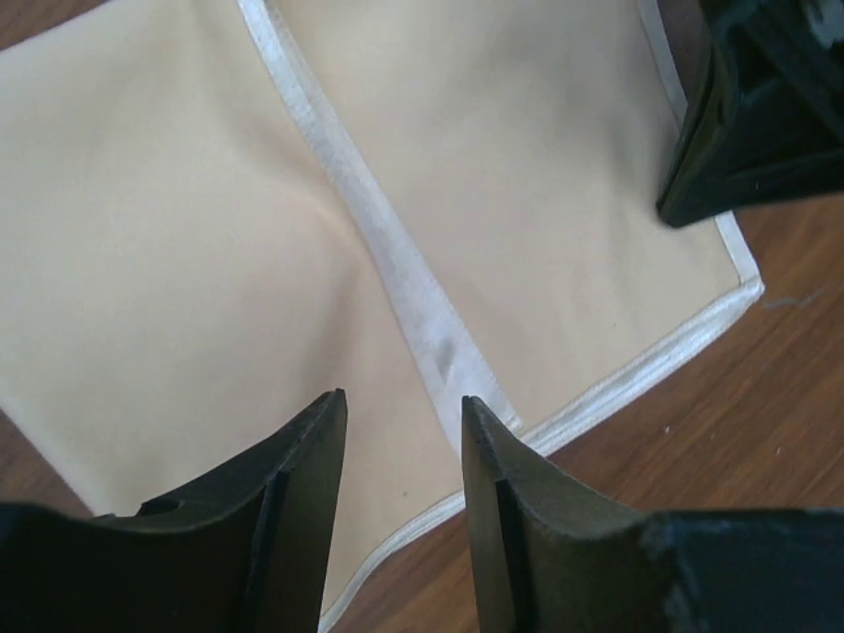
The Euclidean distance from the gripper fingertips to the shiny hem near (397, 264) is 8.9 cm.
